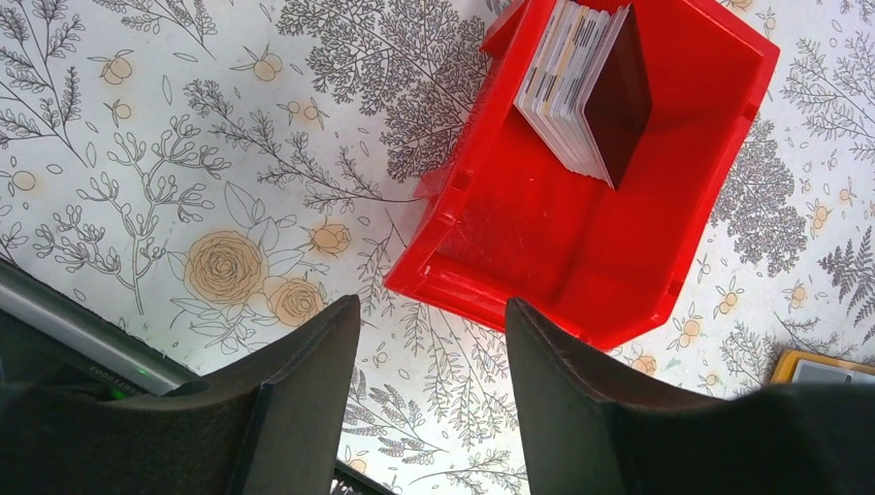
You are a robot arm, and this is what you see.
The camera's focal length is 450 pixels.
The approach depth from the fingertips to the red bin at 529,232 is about 9.8 centimeters.
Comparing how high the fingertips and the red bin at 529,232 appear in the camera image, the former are lower.
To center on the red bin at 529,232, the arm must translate right.
